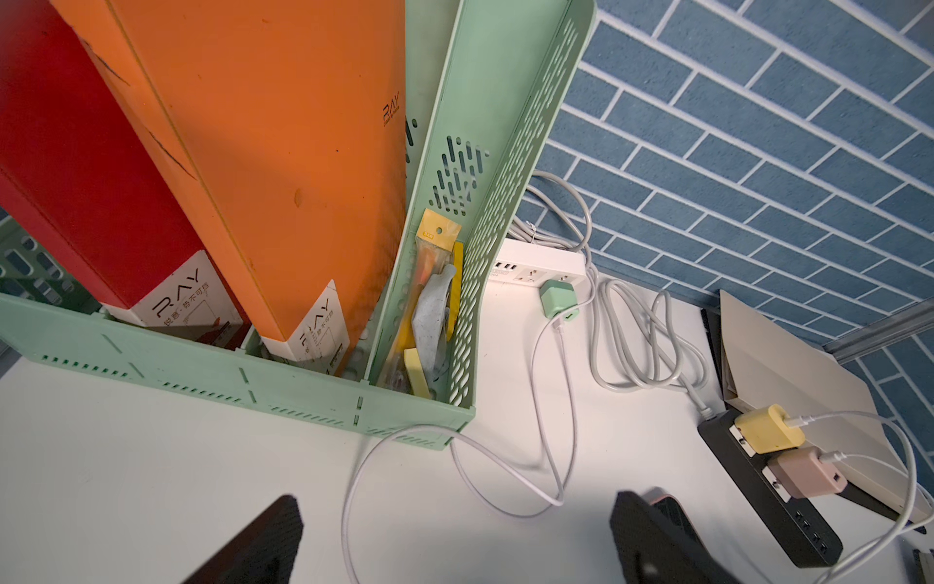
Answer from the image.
Relative to the gripper, how far over to the left or right is the orange folder?
0.090 m left.
how far ahead along the gripper direction is the orange folder
~0.113 m.
How far should the fingers shift up or down, in the wrist frame, to be in line with the orange folder?
0.105 m up.
